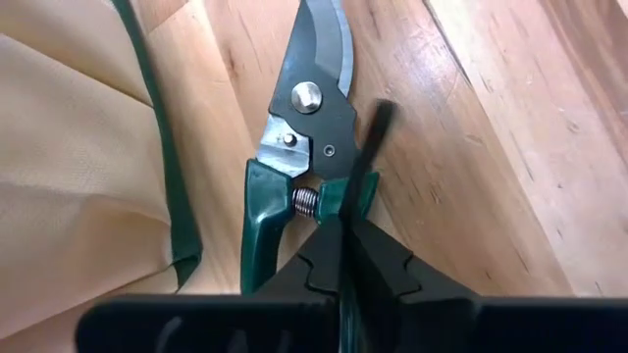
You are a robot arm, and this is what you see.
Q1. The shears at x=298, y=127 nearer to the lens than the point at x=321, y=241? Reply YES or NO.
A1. NO

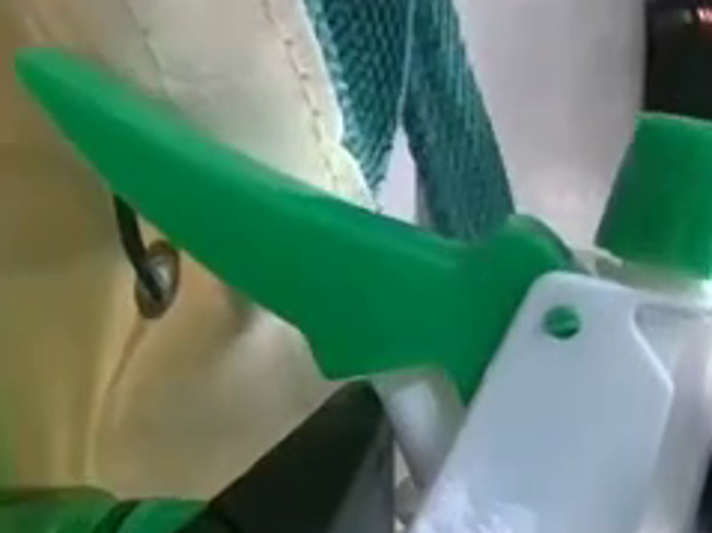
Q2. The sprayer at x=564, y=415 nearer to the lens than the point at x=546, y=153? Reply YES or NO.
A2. YES

